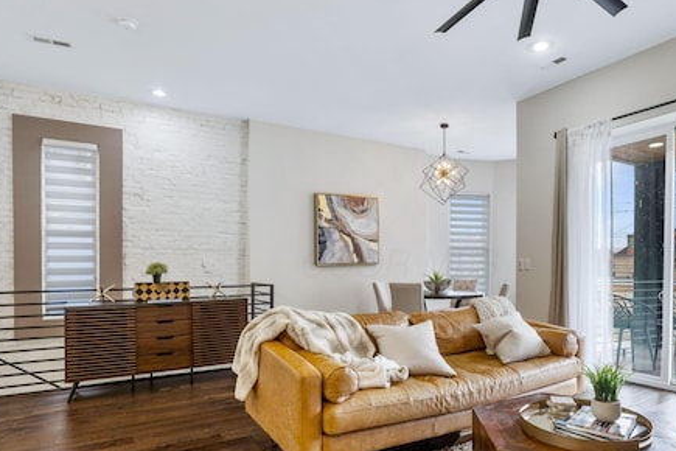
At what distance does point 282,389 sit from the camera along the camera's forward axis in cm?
248

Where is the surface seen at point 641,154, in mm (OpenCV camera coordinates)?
(2905, -682, 3982)

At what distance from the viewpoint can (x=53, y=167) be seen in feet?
16.4

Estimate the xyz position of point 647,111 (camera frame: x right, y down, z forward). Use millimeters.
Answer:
(2597, -961, 3509)

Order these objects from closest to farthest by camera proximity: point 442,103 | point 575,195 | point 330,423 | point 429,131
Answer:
point 330,423 < point 575,195 < point 442,103 < point 429,131

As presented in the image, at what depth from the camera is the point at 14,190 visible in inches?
188

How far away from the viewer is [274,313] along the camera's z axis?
297 cm

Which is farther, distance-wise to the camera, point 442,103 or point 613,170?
point 442,103

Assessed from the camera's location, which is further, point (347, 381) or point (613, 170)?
point (613, 170)

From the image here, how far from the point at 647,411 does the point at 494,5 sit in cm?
321

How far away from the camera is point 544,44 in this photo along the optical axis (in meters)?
3.56

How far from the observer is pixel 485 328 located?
3.43 m

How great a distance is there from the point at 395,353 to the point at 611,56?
3163 mm

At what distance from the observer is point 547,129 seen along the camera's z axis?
4.47 meters

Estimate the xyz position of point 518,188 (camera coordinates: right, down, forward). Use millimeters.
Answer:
(2030, -407, 4816)

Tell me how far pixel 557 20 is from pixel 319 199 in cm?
357

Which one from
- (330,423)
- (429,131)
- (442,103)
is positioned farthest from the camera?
(429,131)

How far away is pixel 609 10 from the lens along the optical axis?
7.47 ft

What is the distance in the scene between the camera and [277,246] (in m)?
5.79

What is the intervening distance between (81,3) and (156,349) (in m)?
2.85

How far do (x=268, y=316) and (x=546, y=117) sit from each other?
3.49m

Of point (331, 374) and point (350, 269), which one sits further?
point (350, 269)

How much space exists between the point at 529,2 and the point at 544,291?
118 inches
